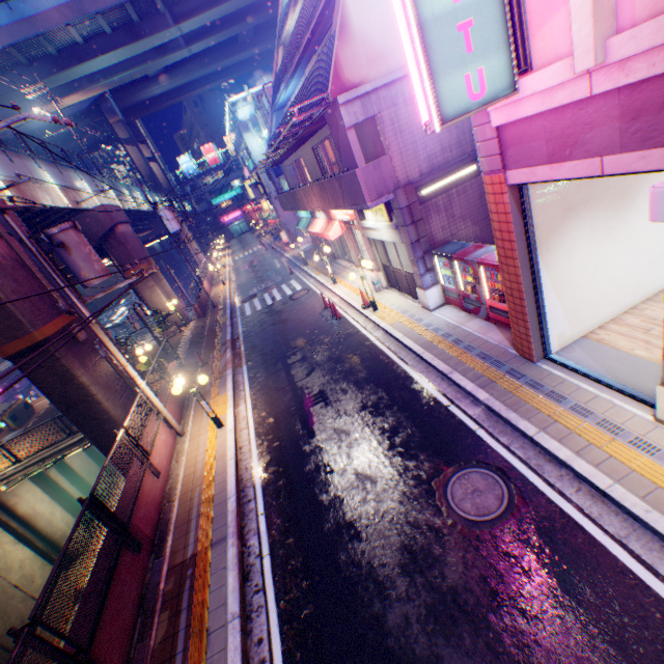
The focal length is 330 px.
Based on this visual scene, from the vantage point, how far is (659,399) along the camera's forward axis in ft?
18.1

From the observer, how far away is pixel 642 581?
14.2 feet

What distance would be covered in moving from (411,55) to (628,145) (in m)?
3.00

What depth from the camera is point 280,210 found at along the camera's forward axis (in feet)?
122

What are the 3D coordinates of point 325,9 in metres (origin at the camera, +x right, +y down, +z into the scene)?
(-0.23, -10.96, 11.30)

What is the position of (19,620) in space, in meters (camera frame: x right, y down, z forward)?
(-13.23, 12.23, 14.05)

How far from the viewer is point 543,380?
295 inches

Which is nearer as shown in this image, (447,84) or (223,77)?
(447,84)

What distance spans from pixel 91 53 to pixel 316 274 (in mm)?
33339

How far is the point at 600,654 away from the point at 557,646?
0.43 m

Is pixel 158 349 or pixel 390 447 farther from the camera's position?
pixel 158 349

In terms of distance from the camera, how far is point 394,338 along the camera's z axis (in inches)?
466

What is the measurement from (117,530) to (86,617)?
4.52 ft

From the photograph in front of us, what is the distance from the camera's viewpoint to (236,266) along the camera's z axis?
42.4m

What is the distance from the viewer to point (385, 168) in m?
10.2

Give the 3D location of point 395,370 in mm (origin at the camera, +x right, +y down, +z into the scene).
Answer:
(1979, 1207, 10297)

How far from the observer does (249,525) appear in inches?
296

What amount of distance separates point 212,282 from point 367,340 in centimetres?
2840

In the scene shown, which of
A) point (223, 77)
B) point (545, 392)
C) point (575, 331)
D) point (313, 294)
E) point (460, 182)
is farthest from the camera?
point (223, 77)

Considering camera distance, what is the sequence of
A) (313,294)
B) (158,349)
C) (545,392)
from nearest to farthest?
(545,392) → (313,294) → (158,349)

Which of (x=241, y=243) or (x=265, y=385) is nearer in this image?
(x=265, y=385)

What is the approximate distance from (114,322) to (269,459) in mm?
63421

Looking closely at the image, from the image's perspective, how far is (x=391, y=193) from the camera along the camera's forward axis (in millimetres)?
10492
